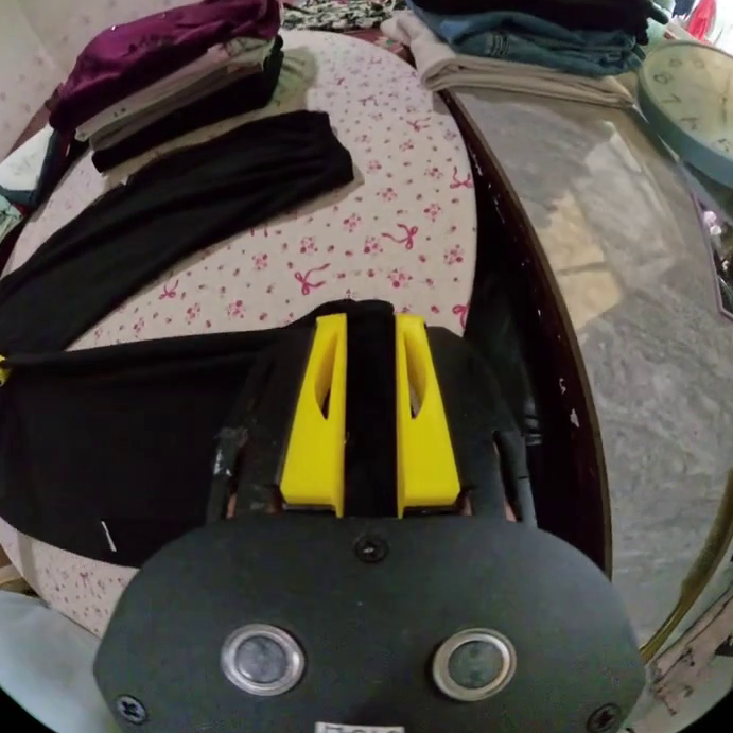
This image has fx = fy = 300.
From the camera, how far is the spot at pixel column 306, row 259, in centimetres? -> Approx. 23.6 centimetres.
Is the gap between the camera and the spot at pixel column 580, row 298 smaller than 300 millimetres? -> Yes.
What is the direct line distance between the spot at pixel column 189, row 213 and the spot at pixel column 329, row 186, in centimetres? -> Approx. 15.7 centimetres.
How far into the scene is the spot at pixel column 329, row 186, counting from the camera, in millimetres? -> Approx. 241 millimetres.
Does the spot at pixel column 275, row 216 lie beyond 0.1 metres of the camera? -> Yes.
